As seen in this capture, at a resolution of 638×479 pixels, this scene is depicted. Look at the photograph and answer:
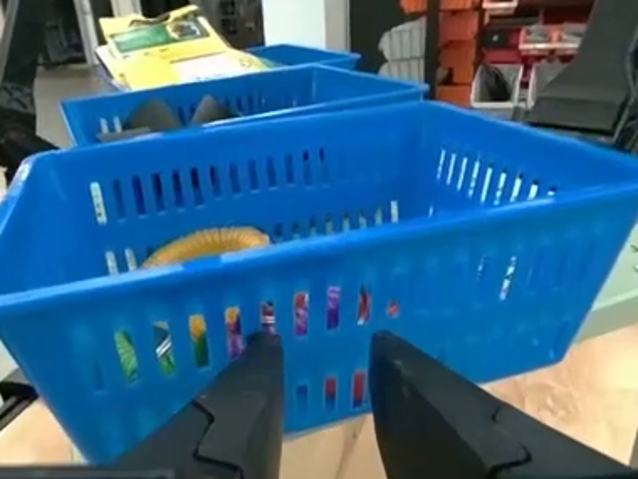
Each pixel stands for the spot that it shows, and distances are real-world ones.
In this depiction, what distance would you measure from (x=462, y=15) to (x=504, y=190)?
2293 mm

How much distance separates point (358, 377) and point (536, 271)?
0.153 feet

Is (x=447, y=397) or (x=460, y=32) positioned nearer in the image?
(x=447, y=397)

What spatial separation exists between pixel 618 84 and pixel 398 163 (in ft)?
0.918

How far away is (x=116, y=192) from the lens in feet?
0.605

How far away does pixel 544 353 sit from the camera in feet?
0.471

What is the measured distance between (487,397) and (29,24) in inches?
28.99

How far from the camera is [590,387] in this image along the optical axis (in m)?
0.368

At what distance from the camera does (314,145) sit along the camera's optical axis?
0.666 ft

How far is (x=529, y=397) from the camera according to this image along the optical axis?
35.9cm

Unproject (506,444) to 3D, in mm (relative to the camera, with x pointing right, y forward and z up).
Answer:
(21, 63, -24)

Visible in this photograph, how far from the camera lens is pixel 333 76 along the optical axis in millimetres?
312

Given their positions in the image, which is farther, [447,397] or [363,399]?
[363,399]

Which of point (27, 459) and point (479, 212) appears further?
point (27, 459)

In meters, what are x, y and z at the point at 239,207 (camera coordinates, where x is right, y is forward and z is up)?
(-0.030, 0.201, 0.012)

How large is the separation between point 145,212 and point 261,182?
0.043 m

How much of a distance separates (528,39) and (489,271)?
2.050 meters

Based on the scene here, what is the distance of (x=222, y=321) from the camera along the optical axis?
0.332 feet

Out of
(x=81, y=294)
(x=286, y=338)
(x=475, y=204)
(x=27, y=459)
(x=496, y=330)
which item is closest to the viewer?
(x=81, y=294)

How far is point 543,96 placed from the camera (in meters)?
0.447

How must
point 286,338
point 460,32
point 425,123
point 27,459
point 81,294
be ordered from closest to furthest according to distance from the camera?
point 81,294, point 286,338, point 425,123, point 27,459, point 460,32

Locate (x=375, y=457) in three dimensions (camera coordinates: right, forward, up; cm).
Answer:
(3.2, 31.5, -12.8)

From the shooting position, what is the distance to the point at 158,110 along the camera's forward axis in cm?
25.8
